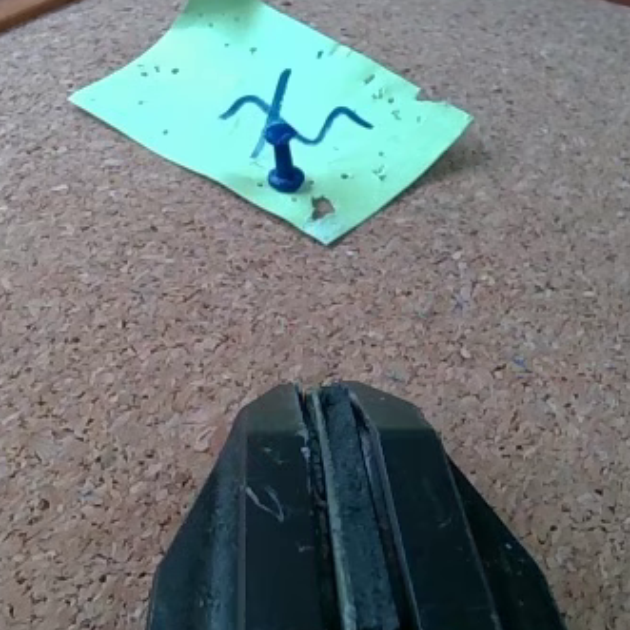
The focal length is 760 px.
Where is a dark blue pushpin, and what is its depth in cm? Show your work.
Location: (284, 176)
Endpoints: (281, 121), (287, 193)
Apparent span = sqrt((287 - 281)**2 + (193 - 121)**2) = 72 px
Actual span ~ 1.4 cm
Depth = focal length * actual span / apparent span = 760 * 1.4 / 72 = 14.8 cm
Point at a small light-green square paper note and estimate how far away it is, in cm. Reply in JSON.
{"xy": [225, 52], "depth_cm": 18.8}
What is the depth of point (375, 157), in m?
0.162
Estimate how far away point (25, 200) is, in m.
0.149
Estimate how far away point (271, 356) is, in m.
0.122
